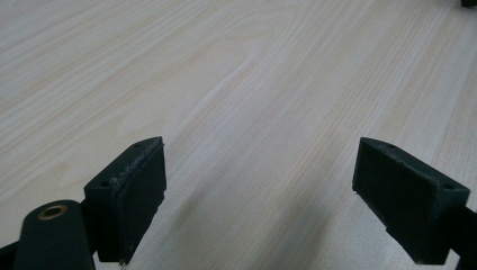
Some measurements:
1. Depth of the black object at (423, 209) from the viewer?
8.0cm
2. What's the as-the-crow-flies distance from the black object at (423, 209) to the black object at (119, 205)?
9.9cm
